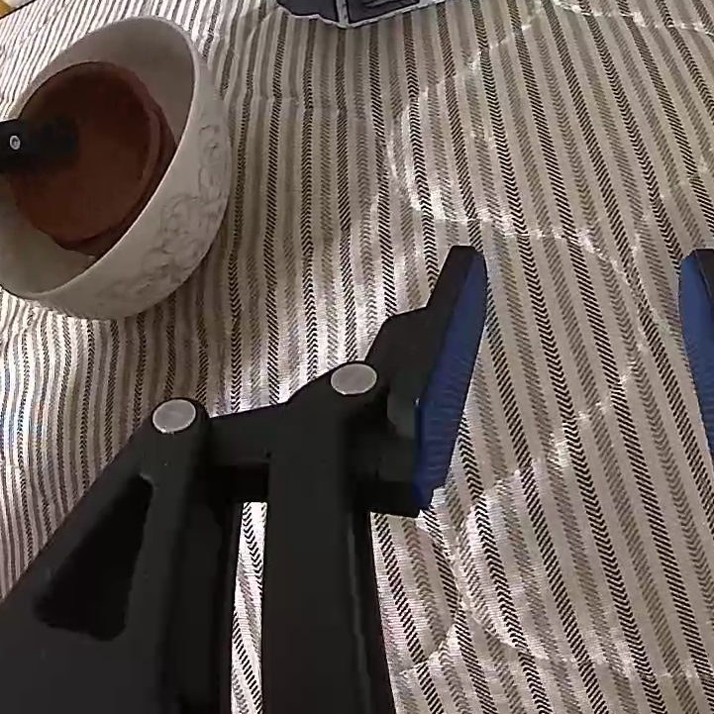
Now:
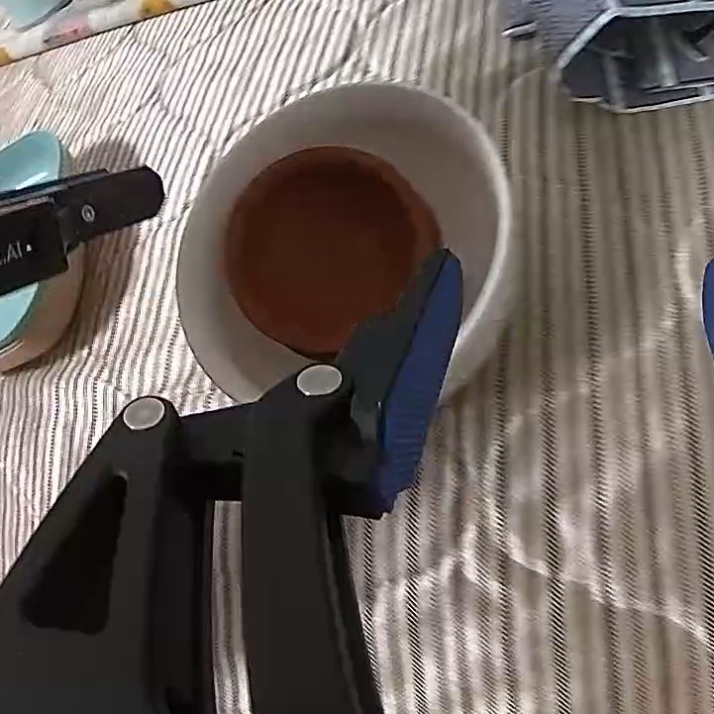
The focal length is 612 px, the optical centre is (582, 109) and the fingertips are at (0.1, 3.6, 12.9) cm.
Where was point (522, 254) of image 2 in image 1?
[255, 163]
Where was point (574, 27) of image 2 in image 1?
out of view
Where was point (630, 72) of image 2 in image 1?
out of view
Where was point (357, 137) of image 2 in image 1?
[105, 55]
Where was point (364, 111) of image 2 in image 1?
[116, 47]
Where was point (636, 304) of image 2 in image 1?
[346, 195]
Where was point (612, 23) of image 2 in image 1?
out of view
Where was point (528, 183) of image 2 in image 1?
[264, 102]
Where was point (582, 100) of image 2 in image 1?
[305, 19]
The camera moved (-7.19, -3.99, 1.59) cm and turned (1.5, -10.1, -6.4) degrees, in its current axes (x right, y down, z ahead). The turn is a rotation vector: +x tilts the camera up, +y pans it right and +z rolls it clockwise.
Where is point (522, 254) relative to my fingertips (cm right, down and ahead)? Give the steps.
Same point in image 1: (255, 163)
Lens distortion: too large to triangulate
Depth by eye: about 22.9 cm
Right of the camera = (x - centre x) * depth / focal length = (522 - 582) * 22.9 / 612 = -2.2 cm
Down from the camera = (y - centre y) * depth / focal length = (254 - 109) * 22.9 / 612 = 5.4 cm
From the fingertips = (right, down, depth) - fingertips = (-2.2, 5.4, 22.9) - (0.1, 3.6, 12.9) = (-2.3, 1.8, 10.0) cm
If I closed now, would that point be between the fingertips? no
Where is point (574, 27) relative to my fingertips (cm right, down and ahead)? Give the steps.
Same point in image 1: out of view, so can't triangulate
Depth by eye: about 22.8 cm
Right of the camera = (x - centre x) * depth / focal length = (574 - 582) * 22.8 / 612 = -0.3 cm
Down from the camera = (y - centre y) * depth / focal length = (27 - 109) * 22.8 / 612 = -3.1 cm
From the fingertips = (right, down, depth) - fingertips = (-0.3, -3.1, 22.8) - (0.1, 3.6, 12.9) = (-0.4, -6.7, 9.9) cm
If I closed now, would that point be between the fingertips? no
